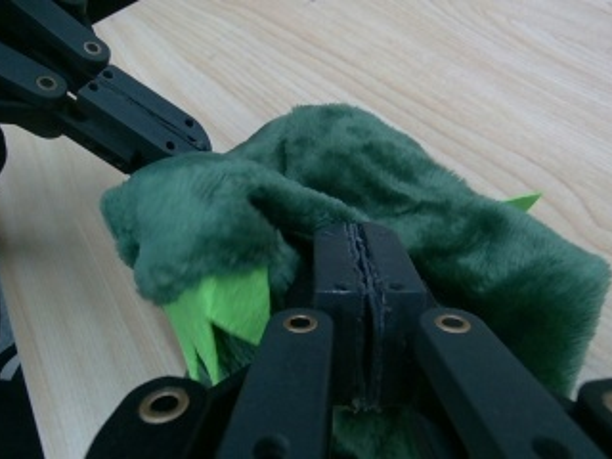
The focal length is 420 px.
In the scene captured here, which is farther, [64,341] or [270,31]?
[270,31]

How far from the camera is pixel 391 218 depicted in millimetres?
139

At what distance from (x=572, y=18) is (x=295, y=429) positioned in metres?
0.326

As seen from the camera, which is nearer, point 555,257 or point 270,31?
point 555,257

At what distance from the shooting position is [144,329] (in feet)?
0.671

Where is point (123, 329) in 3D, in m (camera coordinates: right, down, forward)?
(-0.090, 0.050, 0.207)

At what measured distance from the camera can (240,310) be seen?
9.6 centimetres

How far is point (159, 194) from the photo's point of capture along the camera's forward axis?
116mm

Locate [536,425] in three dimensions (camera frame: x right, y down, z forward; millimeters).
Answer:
(27, 23, 48)

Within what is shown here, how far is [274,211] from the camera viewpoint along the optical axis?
10.7 cm

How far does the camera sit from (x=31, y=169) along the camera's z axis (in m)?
0.302

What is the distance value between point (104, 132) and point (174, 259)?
0.059m

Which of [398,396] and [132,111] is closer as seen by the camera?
[398,396]

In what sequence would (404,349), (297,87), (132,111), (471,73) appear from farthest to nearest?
(297,87) → (471,73) → (132,111) → (404,349)

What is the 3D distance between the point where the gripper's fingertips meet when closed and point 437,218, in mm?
33

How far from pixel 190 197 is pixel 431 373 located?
78 mm

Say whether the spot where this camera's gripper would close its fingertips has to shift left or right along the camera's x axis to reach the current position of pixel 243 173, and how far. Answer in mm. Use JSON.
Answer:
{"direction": "left", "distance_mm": 27}

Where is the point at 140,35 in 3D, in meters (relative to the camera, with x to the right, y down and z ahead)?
(-0.152, -0.179, 0.385)

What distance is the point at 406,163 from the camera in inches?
5.84

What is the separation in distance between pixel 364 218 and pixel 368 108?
154 mm

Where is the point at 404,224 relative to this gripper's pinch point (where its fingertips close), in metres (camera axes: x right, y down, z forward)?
(0.020, -0.010, 0.020)

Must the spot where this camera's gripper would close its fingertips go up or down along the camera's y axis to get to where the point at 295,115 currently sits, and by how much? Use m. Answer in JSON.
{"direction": "up", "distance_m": 0.060}

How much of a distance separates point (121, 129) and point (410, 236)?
0.093 m

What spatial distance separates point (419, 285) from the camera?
0.080 meters

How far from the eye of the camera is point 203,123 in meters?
0.289

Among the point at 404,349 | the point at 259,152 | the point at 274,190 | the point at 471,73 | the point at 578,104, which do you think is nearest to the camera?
the point at 404,349

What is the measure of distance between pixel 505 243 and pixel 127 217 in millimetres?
113
